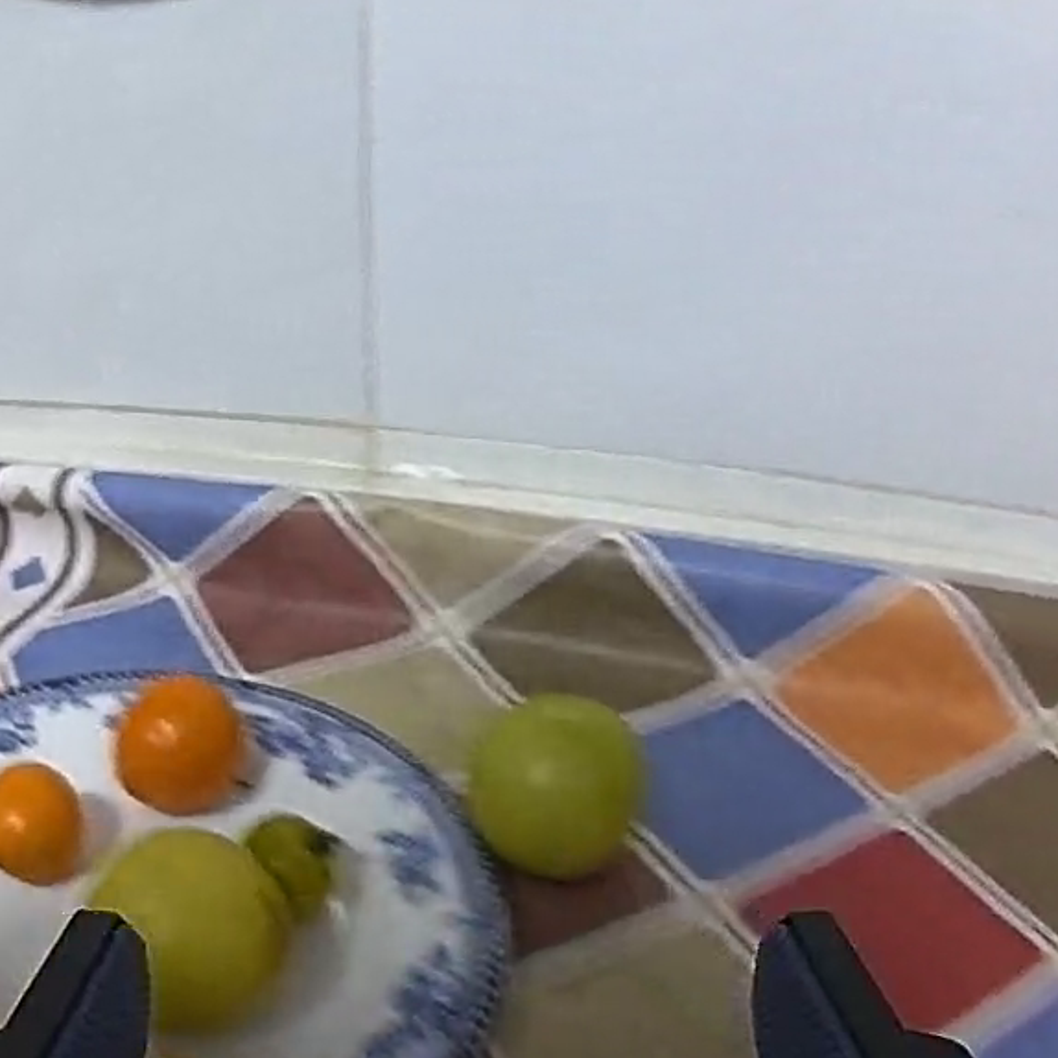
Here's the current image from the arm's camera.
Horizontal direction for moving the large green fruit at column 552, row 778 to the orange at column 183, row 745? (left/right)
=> left
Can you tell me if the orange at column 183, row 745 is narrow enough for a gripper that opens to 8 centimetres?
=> yes
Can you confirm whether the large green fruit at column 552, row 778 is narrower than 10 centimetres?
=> yes
